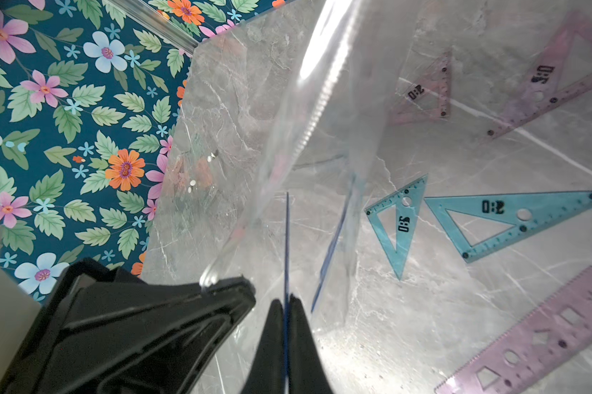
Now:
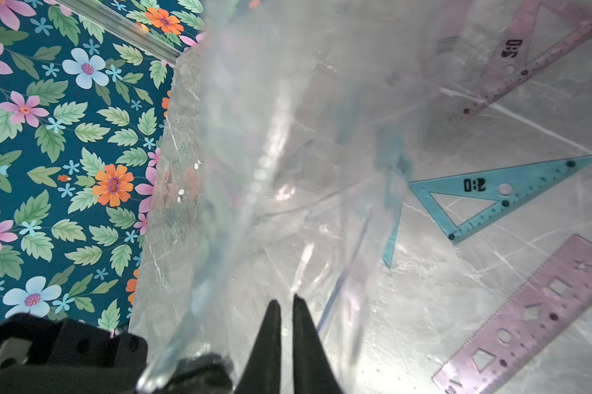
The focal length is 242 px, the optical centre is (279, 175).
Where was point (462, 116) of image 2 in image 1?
[485, 137]
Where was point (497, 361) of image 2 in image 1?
[501, 381]
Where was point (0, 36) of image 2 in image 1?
[26, 14]
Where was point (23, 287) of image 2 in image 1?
[34, 262]
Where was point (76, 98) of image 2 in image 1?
[95, 81]
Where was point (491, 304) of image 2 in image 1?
[501, 325]
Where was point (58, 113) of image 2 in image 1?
[77, 95]
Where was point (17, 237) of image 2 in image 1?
[31, 213]
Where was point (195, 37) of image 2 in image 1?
[214, 29]
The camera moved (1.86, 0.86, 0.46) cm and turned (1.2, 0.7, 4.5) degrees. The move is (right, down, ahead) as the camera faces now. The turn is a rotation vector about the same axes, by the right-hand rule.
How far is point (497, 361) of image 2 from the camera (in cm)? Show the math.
Match in image 1: (501, 381)
Lens distortion: small, but non-square pixels can throw off triangulation
Depth ≈ 19.2 cm
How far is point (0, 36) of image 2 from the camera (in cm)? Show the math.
Match in image 1: (26, 14)
Lens distortion: small, but non-square pixels can throw off triangulation
Depth ≈ 49.2 cm
